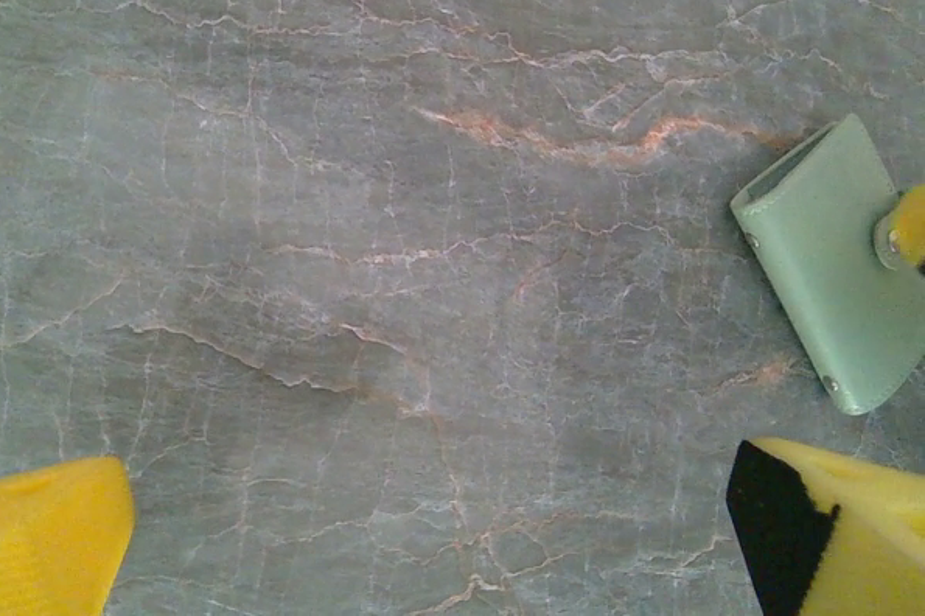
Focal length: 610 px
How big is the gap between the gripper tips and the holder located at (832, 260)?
The gap between the jaw tips and the holder located at (832, 260) is about 9.0 in.

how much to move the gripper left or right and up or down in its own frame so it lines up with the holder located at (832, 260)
To center the holder located at (832, 260) on the tool axis, the gripper moves 6.5 in right and 1.6 in down.

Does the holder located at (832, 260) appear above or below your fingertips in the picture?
In the picture, the holder located at (832, 260) is above the fingertips.

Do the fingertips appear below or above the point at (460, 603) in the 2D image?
In the 2D image, the fingertips are above the point at (460, 603).

